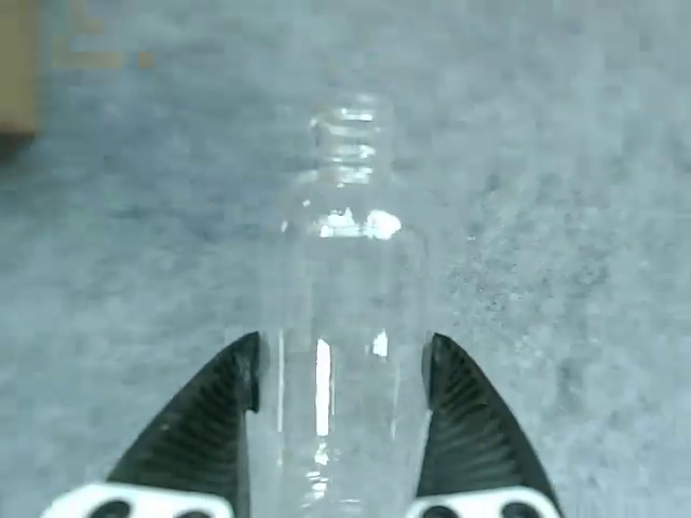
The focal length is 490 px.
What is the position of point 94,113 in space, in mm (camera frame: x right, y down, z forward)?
(-88, -49, 164)

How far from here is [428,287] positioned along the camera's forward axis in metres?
0.187

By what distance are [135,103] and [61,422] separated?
0.375ft

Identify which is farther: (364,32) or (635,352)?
(635,352)

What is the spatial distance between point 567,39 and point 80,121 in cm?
17.8

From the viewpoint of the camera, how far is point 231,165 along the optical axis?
0.172 metres

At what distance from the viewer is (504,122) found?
186 mm

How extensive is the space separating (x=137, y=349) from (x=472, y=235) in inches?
5.11

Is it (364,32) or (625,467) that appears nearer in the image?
(364,32)

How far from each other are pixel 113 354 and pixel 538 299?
0.161 meters

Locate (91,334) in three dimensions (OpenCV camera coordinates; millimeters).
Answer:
(-93, 26, 170)

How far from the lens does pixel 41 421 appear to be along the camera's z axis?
171 millimetres

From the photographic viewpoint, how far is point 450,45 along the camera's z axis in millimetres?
180

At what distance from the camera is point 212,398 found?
97 millimetres

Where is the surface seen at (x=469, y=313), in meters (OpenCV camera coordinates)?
(0.044, 0.021, 0.191)

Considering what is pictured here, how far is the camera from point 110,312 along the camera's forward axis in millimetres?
171

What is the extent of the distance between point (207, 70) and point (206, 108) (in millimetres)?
13

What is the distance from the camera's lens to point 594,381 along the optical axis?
0.203 meters

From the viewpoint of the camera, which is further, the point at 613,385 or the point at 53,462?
the point at 613,385

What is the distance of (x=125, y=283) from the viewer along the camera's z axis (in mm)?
170

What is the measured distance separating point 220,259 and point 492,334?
10.9 centimetres
